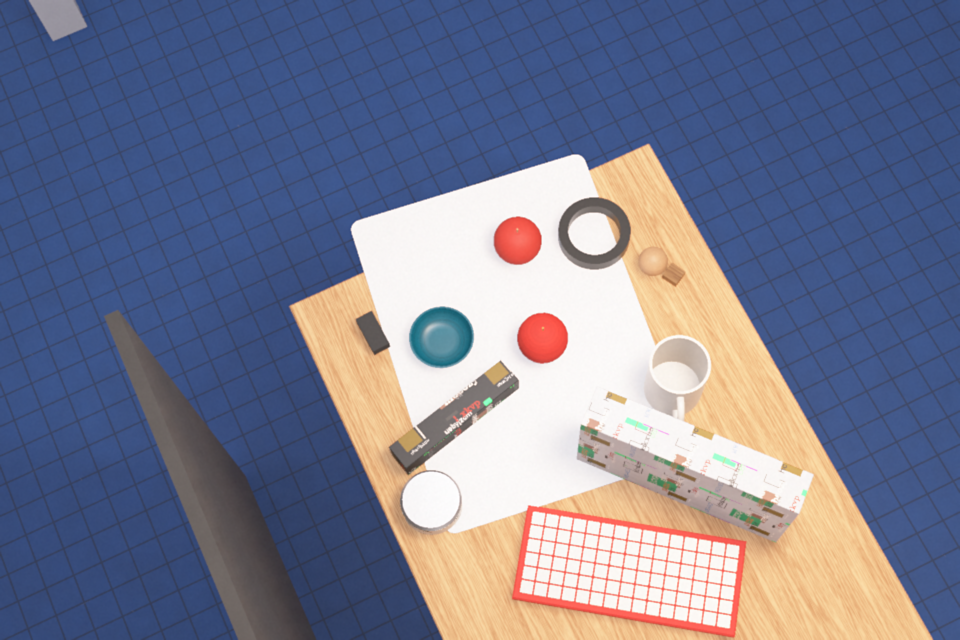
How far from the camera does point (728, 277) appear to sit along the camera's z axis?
2.954 meters

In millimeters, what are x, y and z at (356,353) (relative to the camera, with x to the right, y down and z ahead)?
(-178, 48, 2162)

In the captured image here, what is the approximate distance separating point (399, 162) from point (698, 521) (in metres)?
1.250

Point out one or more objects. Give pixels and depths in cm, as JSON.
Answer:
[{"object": "box", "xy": [691, 465], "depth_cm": 189.7}, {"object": "ball", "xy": [653, 261], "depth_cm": 215.0}]

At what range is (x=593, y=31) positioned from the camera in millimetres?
3146

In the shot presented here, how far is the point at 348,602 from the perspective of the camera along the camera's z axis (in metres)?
2.767

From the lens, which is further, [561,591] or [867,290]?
[867,290]

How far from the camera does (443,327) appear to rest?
216.3 cm

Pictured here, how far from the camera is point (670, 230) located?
220.9 centimetres

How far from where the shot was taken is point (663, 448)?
1905mm

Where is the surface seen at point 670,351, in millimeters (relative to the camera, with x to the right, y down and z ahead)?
(265, 44, 2089)

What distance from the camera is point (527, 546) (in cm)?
204.4

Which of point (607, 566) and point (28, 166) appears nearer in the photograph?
point (607, 566)

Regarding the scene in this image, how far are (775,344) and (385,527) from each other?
828mm

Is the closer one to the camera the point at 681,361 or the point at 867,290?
the point at 681,361

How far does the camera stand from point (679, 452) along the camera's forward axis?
1.903m

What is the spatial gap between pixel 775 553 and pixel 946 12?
1.558 m

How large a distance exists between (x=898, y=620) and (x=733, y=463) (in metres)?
0.347
